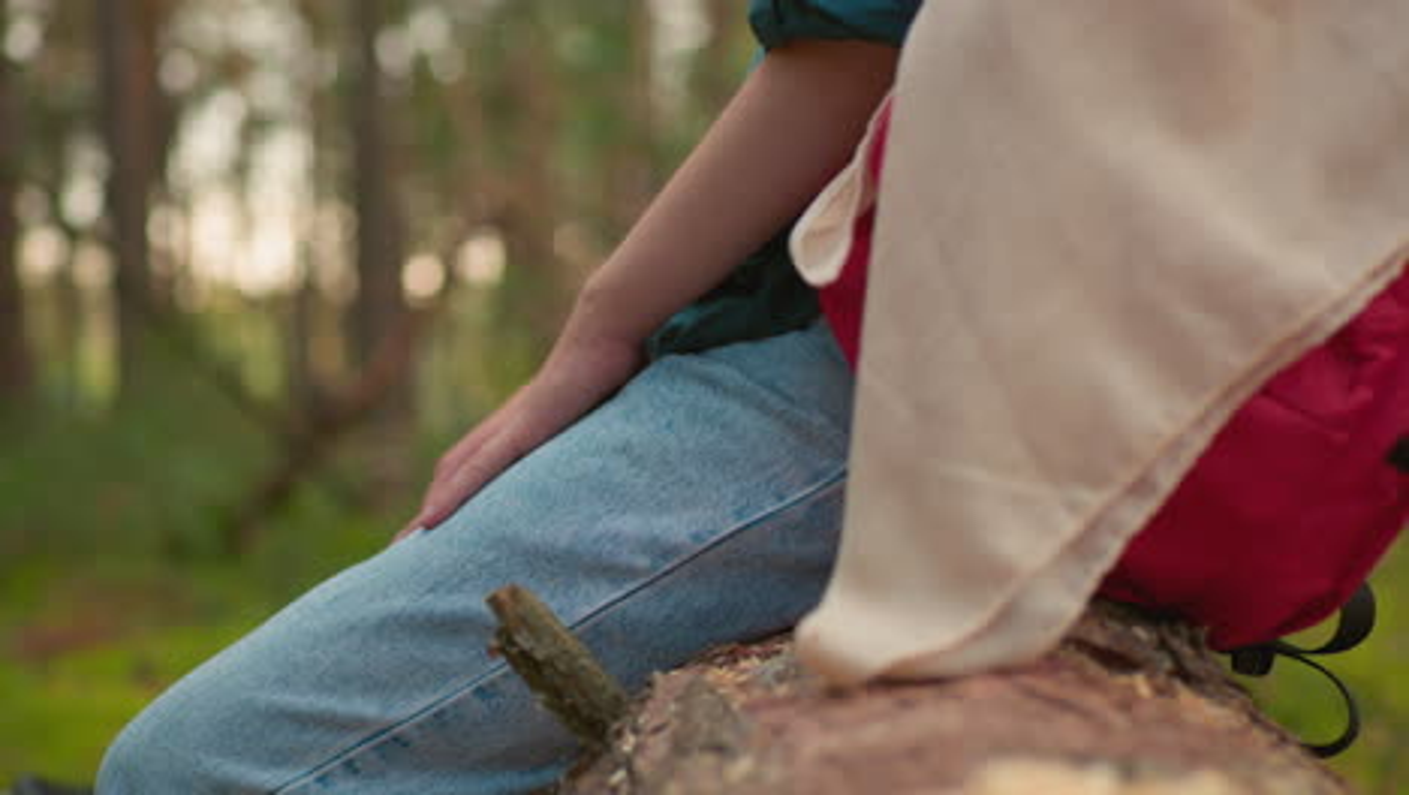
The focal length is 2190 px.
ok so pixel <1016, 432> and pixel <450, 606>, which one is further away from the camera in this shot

Pixel <450, 606> is farther.

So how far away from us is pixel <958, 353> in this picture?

It's 100.6 centimeters away.

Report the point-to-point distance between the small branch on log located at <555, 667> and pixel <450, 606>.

That's roughly 9.1 centimeters.

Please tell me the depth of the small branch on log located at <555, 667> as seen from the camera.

That's 109.3 centimeters.

